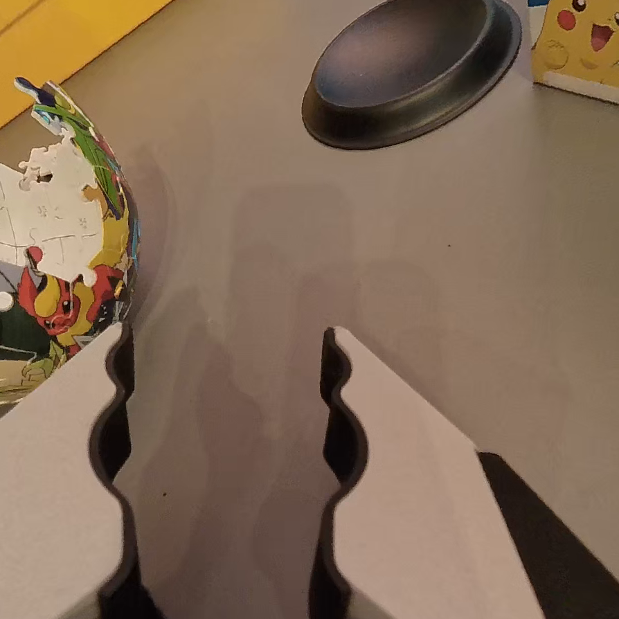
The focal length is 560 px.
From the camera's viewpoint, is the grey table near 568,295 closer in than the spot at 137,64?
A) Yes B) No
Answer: A
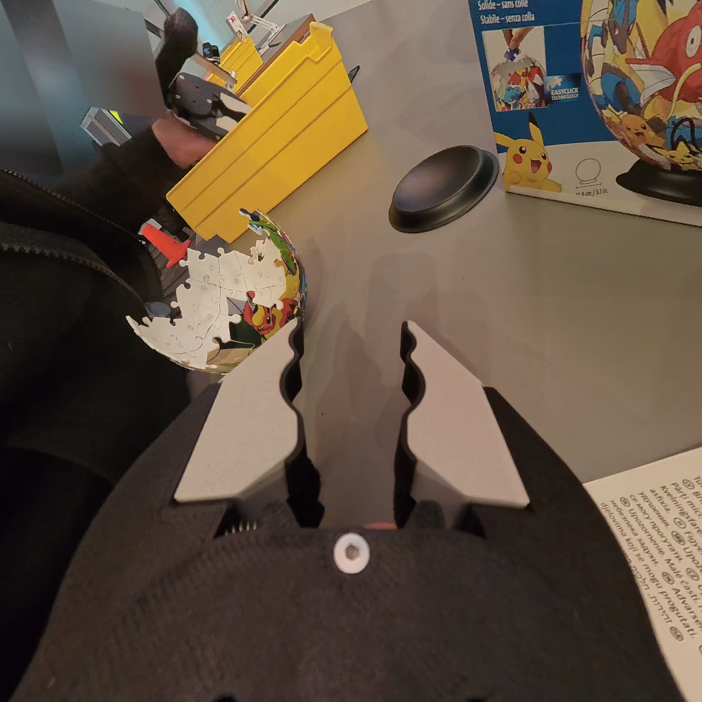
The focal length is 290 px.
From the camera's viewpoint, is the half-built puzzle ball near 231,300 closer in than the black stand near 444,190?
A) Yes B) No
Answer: A
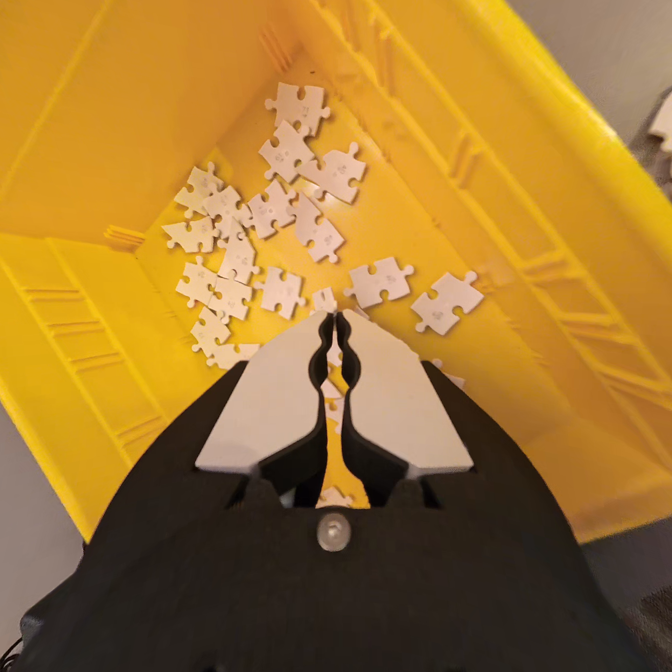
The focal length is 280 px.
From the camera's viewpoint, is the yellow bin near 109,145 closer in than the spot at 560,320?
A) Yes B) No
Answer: B
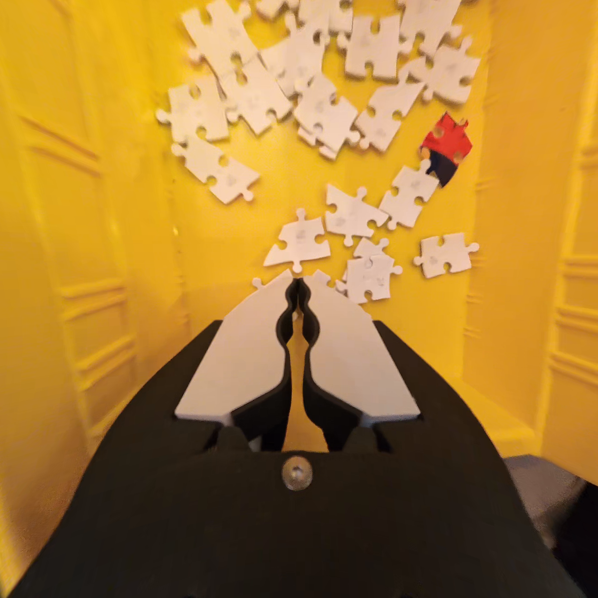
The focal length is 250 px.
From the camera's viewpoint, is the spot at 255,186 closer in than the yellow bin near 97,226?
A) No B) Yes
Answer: A
